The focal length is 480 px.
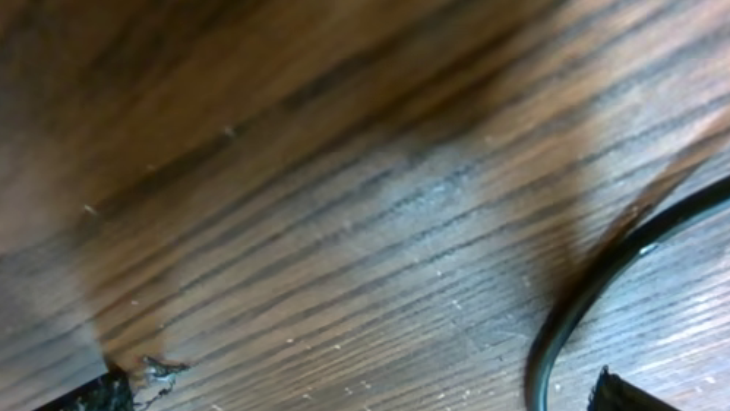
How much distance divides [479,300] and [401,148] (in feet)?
0.118

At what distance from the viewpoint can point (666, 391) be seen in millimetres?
112

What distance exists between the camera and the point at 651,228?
7.4 cm

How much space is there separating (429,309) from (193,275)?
40 mm

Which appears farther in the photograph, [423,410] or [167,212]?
[423,410]

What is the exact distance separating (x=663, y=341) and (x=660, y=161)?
51 mm

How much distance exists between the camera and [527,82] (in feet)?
0.185

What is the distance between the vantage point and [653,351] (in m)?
0.099

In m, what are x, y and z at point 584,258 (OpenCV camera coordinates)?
(0.036, 0.009, 0.078)

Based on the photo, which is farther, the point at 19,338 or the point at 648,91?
the point at 19,338

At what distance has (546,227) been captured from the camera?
7.2 cm

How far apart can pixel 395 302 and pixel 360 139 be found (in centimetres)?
3.3

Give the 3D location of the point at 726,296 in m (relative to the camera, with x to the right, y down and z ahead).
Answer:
(0.068, 0.017, 0.088)

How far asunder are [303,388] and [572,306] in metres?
0.056

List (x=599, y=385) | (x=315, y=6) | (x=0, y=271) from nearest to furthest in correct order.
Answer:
(x=315, y=6) < (x=0, y=271) < (x=599, y=385)

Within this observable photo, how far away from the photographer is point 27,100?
53 mm

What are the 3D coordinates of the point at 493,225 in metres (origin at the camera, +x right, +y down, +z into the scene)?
(0.019, 0.003, 0.071)

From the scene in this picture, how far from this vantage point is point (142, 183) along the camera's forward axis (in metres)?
0.061

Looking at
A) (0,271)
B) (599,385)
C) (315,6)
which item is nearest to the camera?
(315,6)

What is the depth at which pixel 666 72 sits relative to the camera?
57mm

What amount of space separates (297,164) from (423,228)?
0.070ft

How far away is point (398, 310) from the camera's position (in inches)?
3.27

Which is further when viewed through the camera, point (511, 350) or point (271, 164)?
point (511, 350)
